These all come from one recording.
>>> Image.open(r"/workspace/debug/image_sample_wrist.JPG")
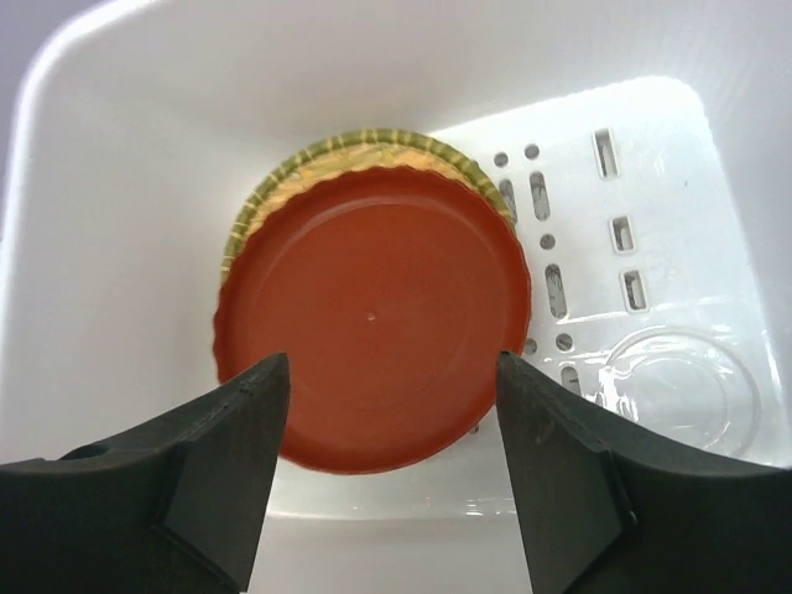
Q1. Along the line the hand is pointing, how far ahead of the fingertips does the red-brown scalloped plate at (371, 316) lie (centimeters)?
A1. 9.5 cm.

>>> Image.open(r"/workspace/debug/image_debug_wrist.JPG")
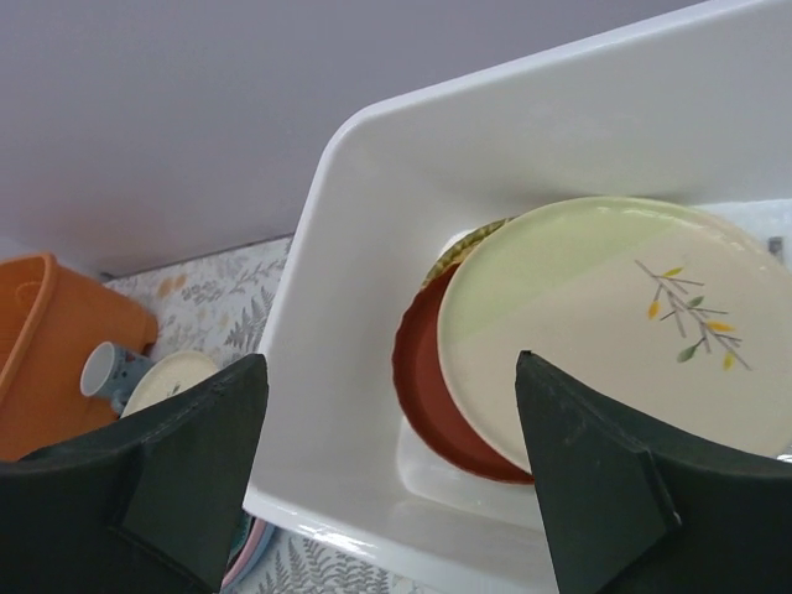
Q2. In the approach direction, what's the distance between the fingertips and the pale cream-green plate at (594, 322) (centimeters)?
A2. 11.0 cm.

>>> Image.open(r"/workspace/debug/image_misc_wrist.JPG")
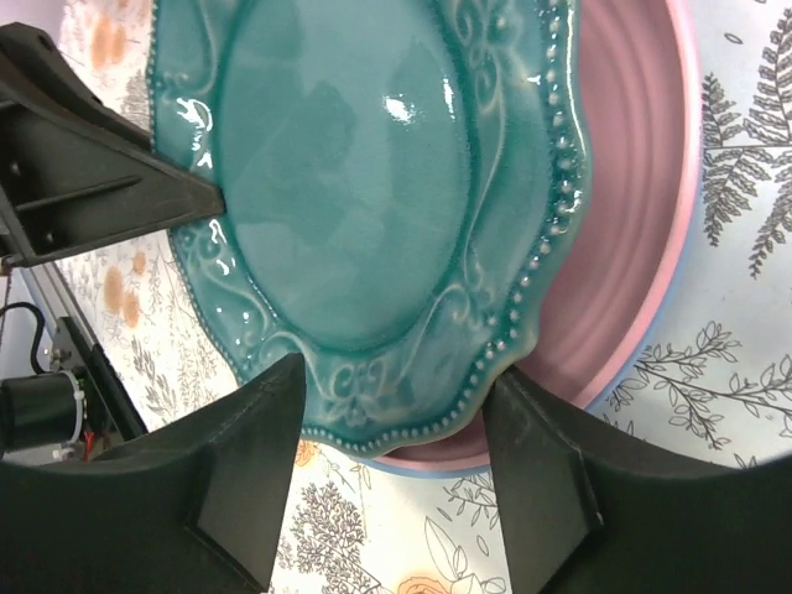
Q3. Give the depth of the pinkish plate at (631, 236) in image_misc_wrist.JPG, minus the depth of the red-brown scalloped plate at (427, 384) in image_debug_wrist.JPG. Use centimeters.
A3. -20.8 cm.

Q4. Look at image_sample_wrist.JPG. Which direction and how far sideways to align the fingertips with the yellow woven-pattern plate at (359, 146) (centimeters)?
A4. Left: 2.3 cm.

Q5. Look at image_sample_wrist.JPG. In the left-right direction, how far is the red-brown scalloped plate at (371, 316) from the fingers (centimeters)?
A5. Left: 1.3 cm.

